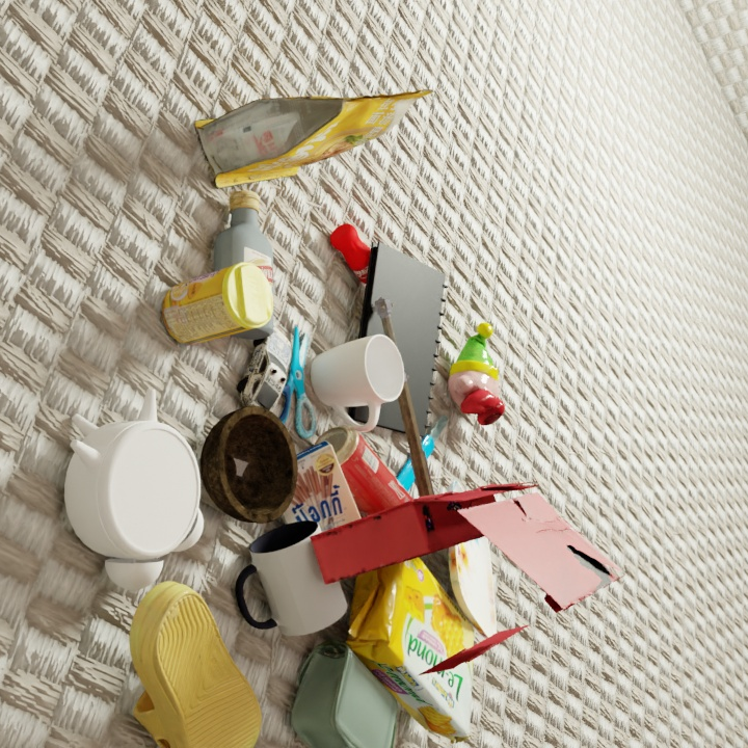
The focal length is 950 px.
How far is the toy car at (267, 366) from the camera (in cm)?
107.1
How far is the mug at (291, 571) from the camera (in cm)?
101.6
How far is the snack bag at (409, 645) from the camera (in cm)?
115.5
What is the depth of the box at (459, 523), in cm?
97.6
